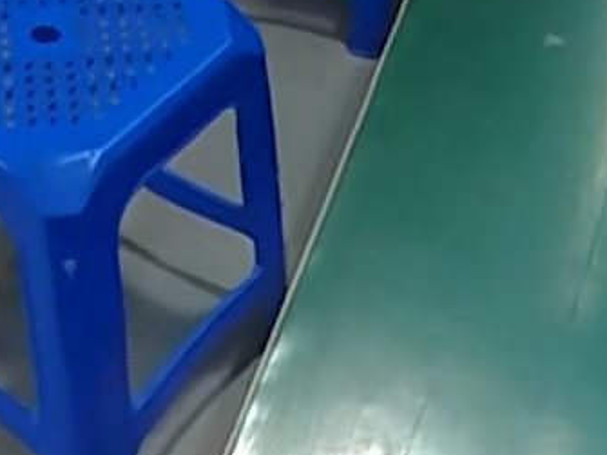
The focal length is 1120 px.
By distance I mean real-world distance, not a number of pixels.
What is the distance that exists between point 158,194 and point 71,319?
1.012 feet

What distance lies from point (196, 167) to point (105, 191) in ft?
0.85

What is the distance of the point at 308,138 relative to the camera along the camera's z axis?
146.9 centimetres

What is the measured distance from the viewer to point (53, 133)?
757 mm

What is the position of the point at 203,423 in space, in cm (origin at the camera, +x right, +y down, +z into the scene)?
(-8.8, 17.4, 101.1)

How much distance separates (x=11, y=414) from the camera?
928 mm

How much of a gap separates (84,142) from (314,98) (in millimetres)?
687

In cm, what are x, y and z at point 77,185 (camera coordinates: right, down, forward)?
(-14.8, -2.8, 74.2)

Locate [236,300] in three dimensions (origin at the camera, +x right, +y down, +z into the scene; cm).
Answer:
(-5.9, 6.4, 100.4)

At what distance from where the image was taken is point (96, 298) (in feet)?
2.55

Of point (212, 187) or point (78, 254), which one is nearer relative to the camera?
point (78, 254)

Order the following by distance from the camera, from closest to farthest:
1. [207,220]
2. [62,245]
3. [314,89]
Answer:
[62,245] → [207,220] → [314,89]

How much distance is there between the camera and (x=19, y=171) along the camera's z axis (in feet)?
2.43

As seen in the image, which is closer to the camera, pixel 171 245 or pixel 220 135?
pixel 220 135

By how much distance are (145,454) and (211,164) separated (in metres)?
0.27

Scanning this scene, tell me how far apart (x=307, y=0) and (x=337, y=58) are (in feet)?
0.33

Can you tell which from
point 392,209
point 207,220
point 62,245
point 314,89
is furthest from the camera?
point 314,89

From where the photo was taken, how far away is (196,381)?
1024 mm

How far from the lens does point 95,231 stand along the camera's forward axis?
75.1 cm

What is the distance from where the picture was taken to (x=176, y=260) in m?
1.12

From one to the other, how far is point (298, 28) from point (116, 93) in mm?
567

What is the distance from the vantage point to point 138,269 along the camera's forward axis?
114.4cm
